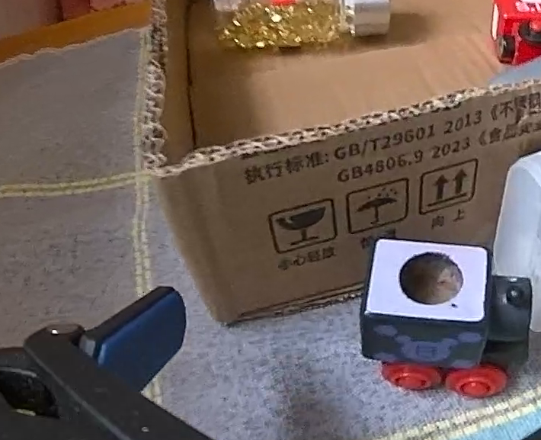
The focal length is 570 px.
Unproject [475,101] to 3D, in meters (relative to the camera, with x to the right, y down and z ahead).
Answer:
(0.058, -0.033, 0.151)

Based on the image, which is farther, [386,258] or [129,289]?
[129,289]

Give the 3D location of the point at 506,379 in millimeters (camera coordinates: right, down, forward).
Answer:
(71, 51, 161)

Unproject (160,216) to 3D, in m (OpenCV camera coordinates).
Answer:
(-0.048, -0.001, 0.246)

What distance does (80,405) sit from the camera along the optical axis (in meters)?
0.080

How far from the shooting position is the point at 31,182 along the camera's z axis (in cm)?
27.0

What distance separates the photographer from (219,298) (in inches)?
7.45

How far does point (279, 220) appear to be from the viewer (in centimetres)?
16.8

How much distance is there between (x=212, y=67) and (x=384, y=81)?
91 mm

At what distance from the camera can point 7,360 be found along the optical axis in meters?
0.094

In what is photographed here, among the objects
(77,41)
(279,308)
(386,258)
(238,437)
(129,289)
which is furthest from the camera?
(77,41)

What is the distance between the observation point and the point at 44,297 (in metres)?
0.222

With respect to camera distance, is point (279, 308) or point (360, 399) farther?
point (279, 308)

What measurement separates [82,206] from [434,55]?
19.2cm

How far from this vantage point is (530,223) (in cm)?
16.3

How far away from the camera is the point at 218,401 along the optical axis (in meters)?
0.186

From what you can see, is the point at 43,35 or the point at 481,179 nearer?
the point at 481,179

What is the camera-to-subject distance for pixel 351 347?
19.0 cm

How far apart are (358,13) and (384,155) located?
0.143 metres

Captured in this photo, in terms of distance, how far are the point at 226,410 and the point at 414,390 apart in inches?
2.46

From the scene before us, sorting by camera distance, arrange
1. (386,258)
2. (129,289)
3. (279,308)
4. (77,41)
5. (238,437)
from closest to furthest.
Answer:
(386,258) < (238,437) < (279,308) < (129,289) < (77,41)

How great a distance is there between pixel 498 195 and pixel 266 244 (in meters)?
0.080

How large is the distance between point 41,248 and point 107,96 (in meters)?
0.110
